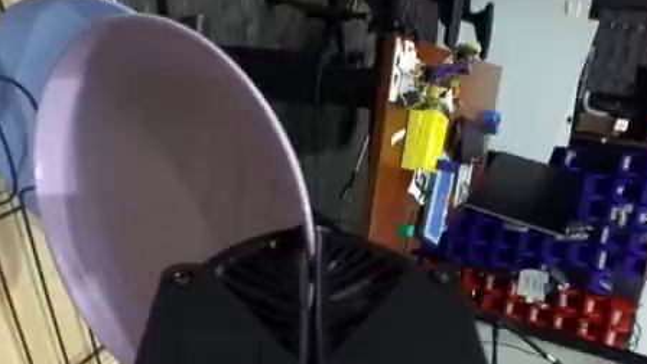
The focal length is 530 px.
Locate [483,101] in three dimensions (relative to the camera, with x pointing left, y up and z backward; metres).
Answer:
(-0.702, 0.353, -2.372)

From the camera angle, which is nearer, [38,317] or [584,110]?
[38,317]

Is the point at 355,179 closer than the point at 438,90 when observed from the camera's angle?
No

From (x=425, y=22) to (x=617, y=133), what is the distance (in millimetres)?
1758

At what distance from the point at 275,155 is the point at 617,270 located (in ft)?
11.788

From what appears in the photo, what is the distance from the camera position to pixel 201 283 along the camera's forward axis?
0.152 m

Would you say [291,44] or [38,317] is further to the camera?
[291,44]

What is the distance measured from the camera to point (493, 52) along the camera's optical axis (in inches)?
123.62

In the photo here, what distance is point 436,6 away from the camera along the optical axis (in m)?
1.933

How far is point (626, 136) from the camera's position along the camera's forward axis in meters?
3.106

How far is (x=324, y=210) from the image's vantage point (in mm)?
3016

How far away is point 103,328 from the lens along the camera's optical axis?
0.784ft

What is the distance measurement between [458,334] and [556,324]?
372.0 centimetres

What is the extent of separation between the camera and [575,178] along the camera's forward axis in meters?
2.442

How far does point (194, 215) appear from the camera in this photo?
229 mm

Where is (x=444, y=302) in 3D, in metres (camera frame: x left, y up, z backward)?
(-0.033, -0.033, -0.144)

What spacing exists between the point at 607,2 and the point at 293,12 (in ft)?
5.826

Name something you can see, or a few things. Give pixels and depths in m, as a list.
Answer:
- bluer periwinkle plate (29, 46): 0.320 m
- lavender plate (169, 179): 0.230 m
